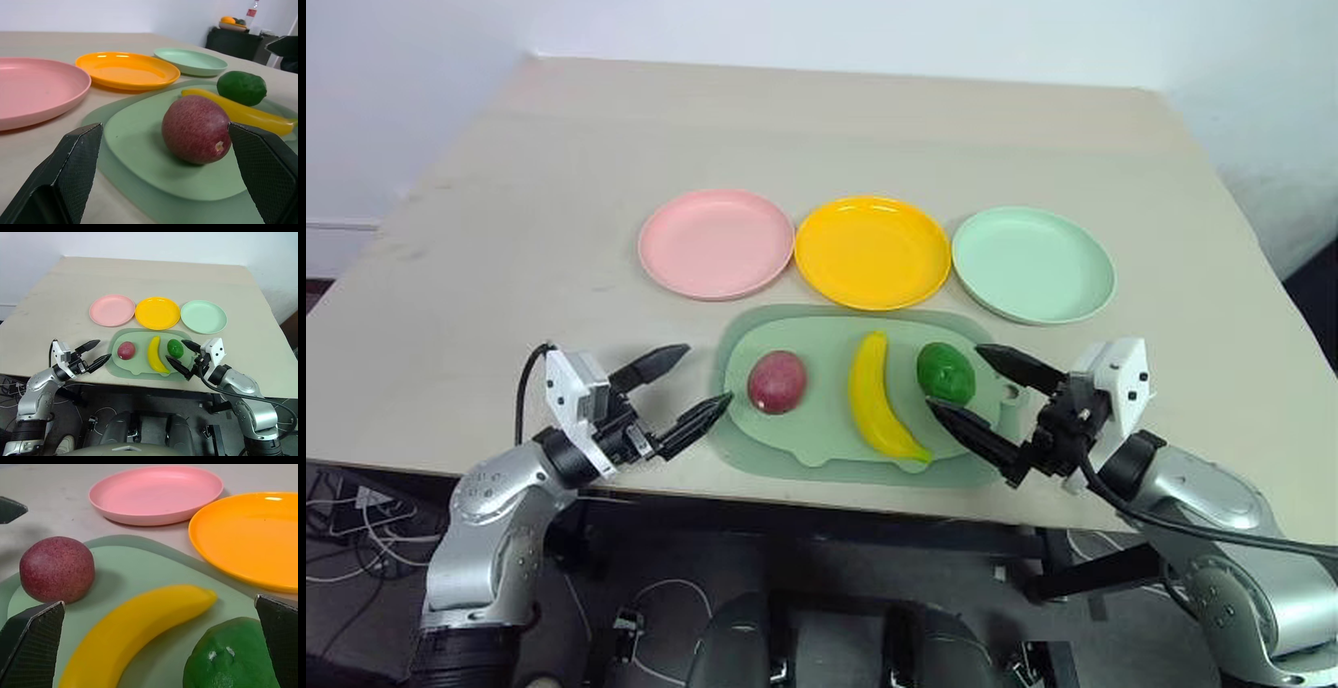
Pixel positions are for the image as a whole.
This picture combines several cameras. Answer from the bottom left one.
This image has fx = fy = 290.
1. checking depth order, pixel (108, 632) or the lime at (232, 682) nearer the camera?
lime at (232, 682)
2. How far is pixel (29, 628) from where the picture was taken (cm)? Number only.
7.0
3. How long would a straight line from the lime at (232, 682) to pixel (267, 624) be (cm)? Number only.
5.5
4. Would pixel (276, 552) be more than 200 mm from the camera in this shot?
Yes
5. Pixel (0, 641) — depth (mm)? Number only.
65
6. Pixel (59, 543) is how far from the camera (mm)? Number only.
238
